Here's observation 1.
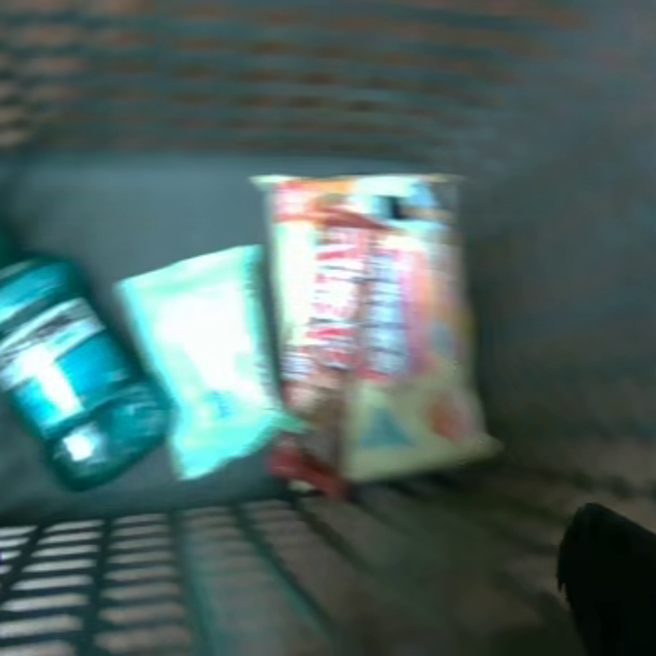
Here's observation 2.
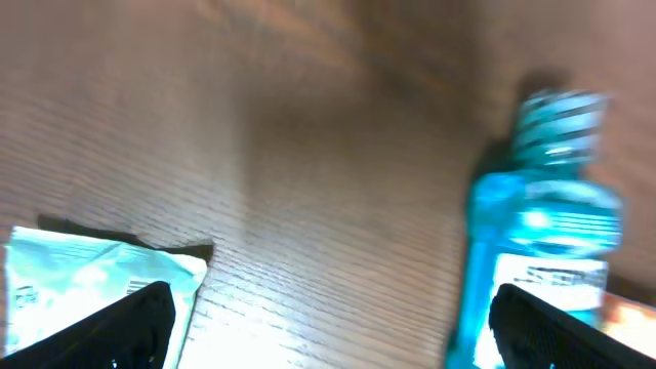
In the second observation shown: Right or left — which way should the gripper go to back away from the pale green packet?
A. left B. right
B. right
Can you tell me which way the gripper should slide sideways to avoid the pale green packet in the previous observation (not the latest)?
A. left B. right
B. right
